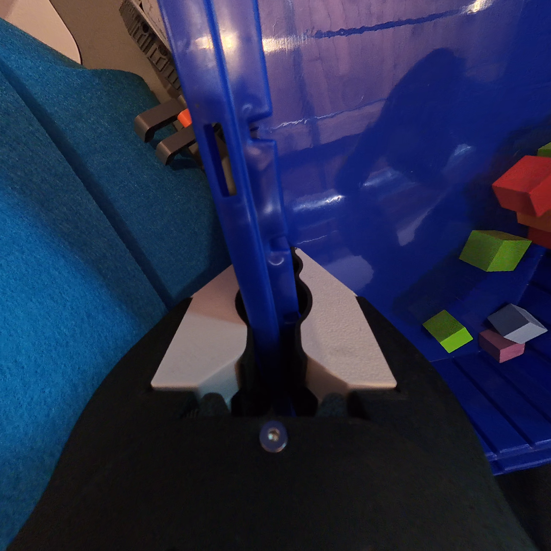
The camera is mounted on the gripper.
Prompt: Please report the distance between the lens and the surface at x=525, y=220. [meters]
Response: Approx. 0.179 meters.

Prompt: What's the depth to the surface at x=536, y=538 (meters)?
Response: Approx. 0.267 meters.

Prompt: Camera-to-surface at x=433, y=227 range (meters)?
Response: Approx. 0.179 meters.

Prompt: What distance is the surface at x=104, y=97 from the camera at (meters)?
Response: Approx. 0.146 meters.

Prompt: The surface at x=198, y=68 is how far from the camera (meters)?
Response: Approx. 0.050 meters.

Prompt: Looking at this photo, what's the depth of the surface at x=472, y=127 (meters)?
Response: Approx. 0.147 meters.

